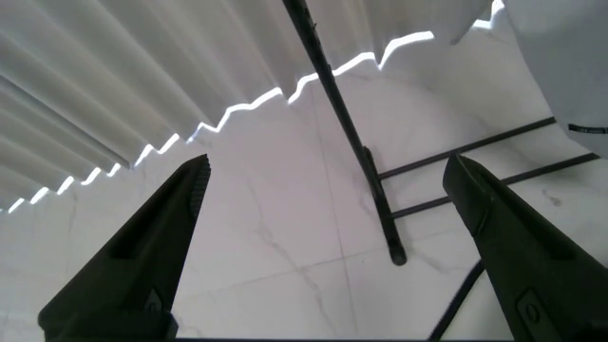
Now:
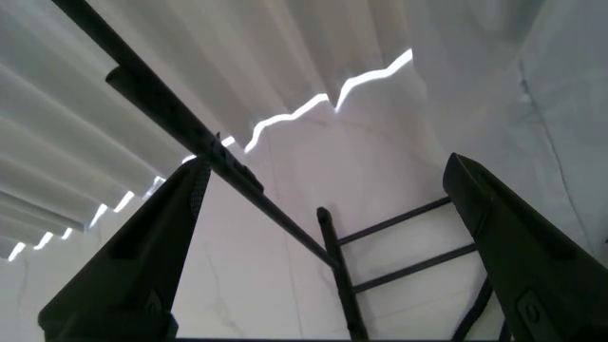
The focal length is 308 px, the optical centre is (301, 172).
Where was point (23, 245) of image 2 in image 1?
[72, 179]
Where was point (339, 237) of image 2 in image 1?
[379, 172]
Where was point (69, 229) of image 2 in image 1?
[117, 165]
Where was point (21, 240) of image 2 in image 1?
[71, 174]
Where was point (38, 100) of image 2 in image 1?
[113, 30]
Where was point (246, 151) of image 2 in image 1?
[290, 102]
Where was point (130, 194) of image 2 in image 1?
[176, 136]
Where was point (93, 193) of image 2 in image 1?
[142, 131]
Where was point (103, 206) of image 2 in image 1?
[148, 146]
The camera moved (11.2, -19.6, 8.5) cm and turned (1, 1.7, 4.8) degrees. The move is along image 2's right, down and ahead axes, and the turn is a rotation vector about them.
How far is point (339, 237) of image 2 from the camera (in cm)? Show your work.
In image 1: (379, 172)
Lens distortion: small
Corrected for the turn = (379, 172) rotated by (-1, -1.7, -4.8) degrees = (369, 171)
Disparity in y = 171 - 237 = -66 px
Pixels from centre = 171 - 172 = -1 px
Depth = (focal length × move down - pixels from centre × move ahead) / disparity = (308 × (-19.6) - (-1) × 8.5) / (-66) = (-6036.8 - (-8.5)) / (-66) = -6028.3 / (-66) = 91.3 cm
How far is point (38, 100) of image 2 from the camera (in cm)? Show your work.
In image 1: (113, 30)
Lens distortion: small
Corrected for the turn = (113, 30) rotated by (-1, -1.7, -4.8) degrees = (90, 51)
Disparity in x = 90 - 38 = 52 px
Pixels from centre = 90 - 301 = -211 px
Depth = (focal length × move right - pixels from centre × move ahead) / disparity = (308 × 11.2 - (-211) × 8.5) / 52 = (3449.6 - (-1793.5)) / 52 = 5243.1 / 52 = 100.8 cm
